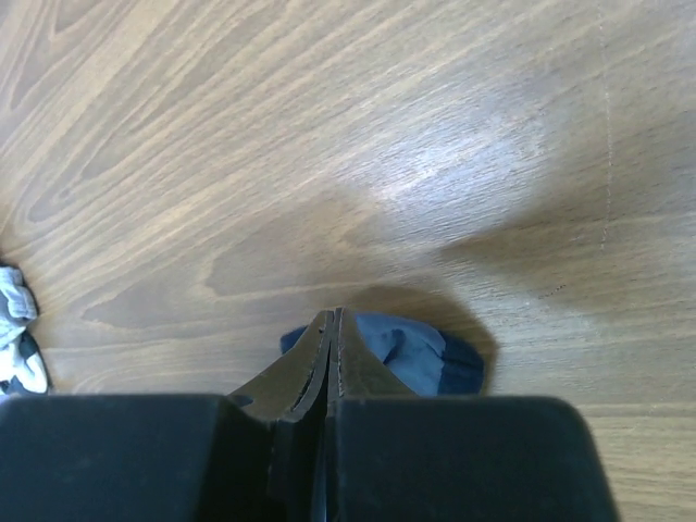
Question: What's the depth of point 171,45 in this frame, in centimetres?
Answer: 20.2 centimetres

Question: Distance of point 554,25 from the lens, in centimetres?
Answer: 11.9 centimetres

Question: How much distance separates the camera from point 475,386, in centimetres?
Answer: 16.1 centimetres

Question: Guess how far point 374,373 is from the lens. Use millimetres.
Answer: 89 millimetres

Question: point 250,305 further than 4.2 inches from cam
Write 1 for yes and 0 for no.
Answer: 1

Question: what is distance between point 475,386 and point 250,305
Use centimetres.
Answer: 12.9 centimetres

